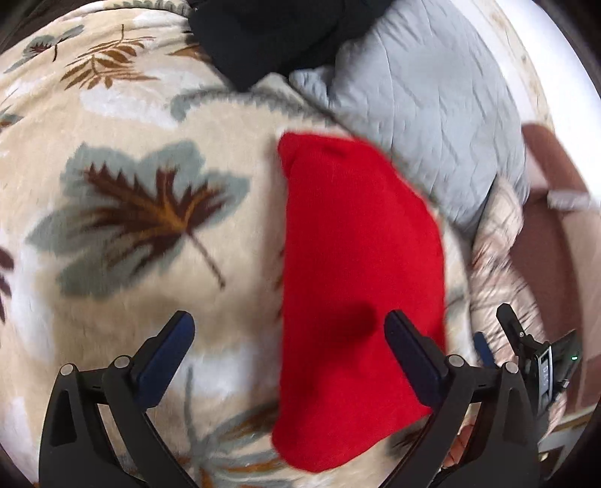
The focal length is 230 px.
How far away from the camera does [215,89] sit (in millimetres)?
199

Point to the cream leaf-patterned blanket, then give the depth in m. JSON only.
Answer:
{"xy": [124, 319], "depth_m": 0.101}

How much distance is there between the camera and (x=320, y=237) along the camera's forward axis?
5.39 inches

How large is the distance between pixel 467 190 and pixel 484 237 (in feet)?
0.34

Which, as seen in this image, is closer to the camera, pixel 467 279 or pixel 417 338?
pixel 417 338

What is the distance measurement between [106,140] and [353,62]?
11.60 inches

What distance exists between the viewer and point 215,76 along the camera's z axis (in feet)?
0.68

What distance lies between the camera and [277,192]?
7.60 inches

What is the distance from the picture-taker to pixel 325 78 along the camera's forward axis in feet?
0.88

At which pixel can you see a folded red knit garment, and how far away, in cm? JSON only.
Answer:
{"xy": [361, 270], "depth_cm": 12.6}

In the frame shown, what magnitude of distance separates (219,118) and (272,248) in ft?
0.44

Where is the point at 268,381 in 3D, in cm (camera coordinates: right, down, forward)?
(-1.4, 9.0, 13.4)

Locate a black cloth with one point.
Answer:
(263, 38)

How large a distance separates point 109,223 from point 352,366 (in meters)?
0.16

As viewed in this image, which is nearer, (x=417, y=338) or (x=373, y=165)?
(x=417, y=338)

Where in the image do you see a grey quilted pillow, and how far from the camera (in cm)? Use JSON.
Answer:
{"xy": [425, 109], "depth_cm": 24.8}

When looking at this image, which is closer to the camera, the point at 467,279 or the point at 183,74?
the point at 183,74

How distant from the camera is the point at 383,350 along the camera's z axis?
0.11 metres

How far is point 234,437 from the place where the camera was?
0.349 ft

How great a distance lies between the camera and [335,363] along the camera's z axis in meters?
0.10

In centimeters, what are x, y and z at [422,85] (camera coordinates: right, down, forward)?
(18.8, -22.6, 22.7)
